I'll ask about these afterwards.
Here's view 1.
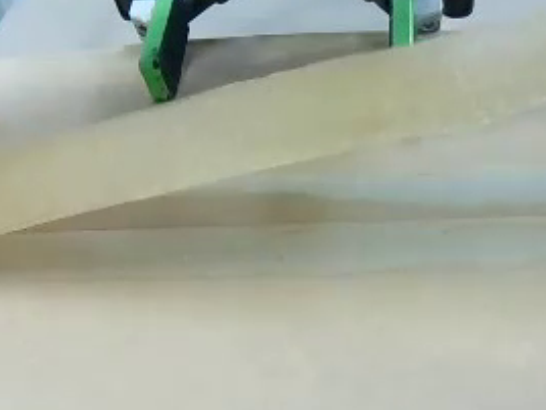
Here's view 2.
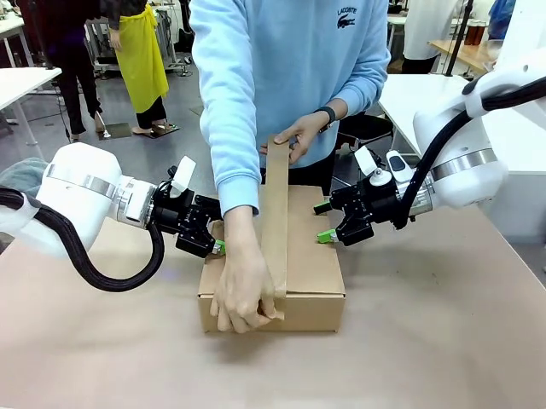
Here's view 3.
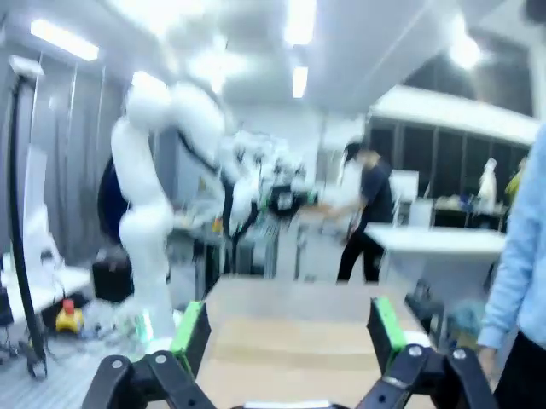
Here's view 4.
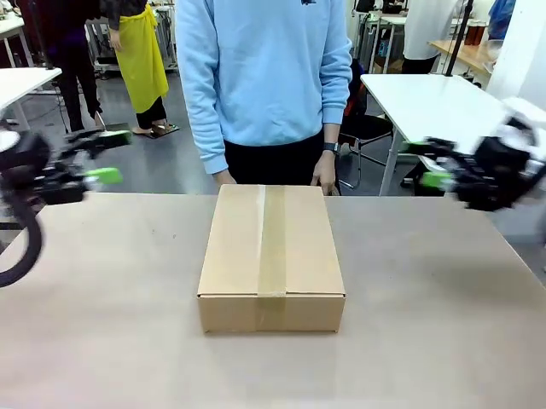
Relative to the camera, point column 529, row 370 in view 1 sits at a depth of 185mm.
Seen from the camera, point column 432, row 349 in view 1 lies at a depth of 179mm.
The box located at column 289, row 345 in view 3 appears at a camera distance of 618mm.
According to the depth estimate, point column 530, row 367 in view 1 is 186mm from the camera.
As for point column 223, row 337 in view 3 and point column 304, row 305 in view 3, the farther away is point column 304, row 305 in view 3.
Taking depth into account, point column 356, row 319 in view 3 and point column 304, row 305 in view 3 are 153mm apart.
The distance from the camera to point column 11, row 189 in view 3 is 482mm.
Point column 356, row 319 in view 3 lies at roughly 721mm from the camera.
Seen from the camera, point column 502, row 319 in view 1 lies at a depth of 201mm.
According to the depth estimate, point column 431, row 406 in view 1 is 176mm from the camera.
